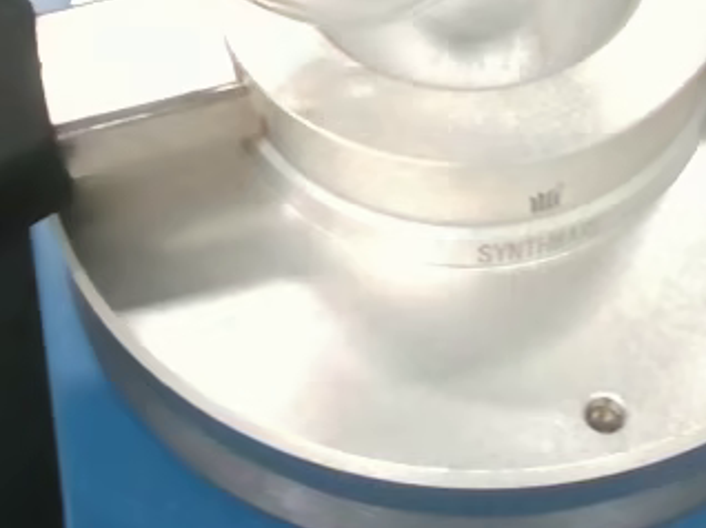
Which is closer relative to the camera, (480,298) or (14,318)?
(480,298)

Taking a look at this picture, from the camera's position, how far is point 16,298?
0.29 meters

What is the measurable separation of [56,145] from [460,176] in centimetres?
5.8

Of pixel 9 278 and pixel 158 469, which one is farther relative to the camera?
pixel 9 278

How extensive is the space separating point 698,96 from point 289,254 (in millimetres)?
64

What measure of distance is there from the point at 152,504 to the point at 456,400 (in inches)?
2.30

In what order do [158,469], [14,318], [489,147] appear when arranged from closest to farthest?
1. [489,147]
2. [158,469]
3. [14,318]

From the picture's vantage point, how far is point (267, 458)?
0.20 m

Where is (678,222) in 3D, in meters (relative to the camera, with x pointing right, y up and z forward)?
(0.048, 0.006, 0.204)

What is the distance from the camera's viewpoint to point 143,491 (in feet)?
0.73

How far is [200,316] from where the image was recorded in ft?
0.66

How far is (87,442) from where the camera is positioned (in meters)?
0.23

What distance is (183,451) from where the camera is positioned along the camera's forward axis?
8.45 inches

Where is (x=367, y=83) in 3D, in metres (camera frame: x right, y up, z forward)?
(0.002, 0.025, 0.189)

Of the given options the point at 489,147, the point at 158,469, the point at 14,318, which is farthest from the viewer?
the point at 14,318

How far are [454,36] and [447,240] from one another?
30 millimetres

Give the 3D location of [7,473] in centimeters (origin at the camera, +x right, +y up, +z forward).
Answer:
(-6.8, -4.1, 27.0)

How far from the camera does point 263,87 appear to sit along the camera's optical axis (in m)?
0.19

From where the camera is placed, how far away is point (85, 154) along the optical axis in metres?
0.20

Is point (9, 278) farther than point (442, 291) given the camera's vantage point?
Yes

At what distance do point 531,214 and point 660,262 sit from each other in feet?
0.07

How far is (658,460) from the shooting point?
187 mm
